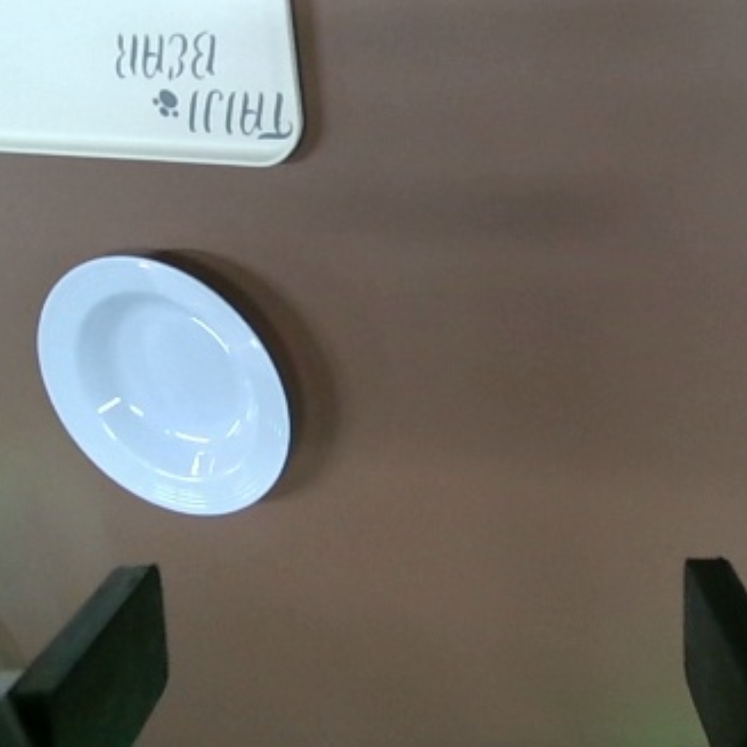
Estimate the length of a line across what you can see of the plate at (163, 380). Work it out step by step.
Physical span ≈ 21.8 cm
Edge pixels: (61, 282), (269, 490)
Span in the image = √((269 - 61)² + (490 - 282)²) = 294 px
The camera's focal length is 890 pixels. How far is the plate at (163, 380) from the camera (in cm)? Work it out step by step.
Distance = focal length · physical span / span in the image = 890 · 21.8 / 294 = 66.0 cm
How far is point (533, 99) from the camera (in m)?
0.515
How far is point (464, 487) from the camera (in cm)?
64.0
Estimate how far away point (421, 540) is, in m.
0.674
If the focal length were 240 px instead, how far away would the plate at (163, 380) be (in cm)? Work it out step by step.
Distance = focal length · physical span / span in the image = 240 · 21.8 / 294 = 17.8 cm
